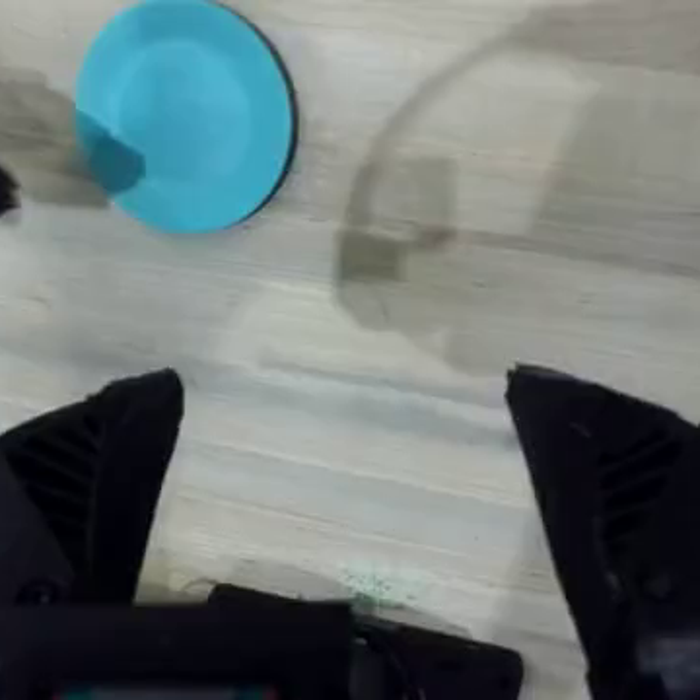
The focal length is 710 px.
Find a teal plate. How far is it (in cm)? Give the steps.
Location: (187, 127)
Opposite edges: (76, 116), (294, 116)
Span in pixels = 294 - 76 = 218 px
Physical span ~ 11.6 cm
Distance = focal length * physical span / span in pixels = 710 * 11.6 / 218 = 37.8 cm
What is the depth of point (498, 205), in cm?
35.4
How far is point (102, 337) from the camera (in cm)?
41.6
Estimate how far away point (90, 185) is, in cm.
38.8
